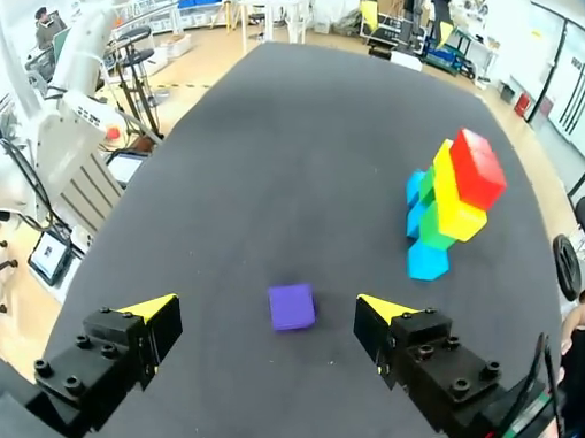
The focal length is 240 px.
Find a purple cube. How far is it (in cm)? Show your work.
Position in the image: (292, 306)
Edges: (270, 309), (315, 305)
Apparent size = √((315 - 270)² + (309 - 305)²) = 45 px
Physical size ≈ 3.1 cm
Distance = focal length × physical size / apparent size = 240 × 3.1 / 45 = 16.5 cm
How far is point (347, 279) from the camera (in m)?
0.202
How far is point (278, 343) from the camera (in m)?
0.173
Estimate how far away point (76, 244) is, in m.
0.392
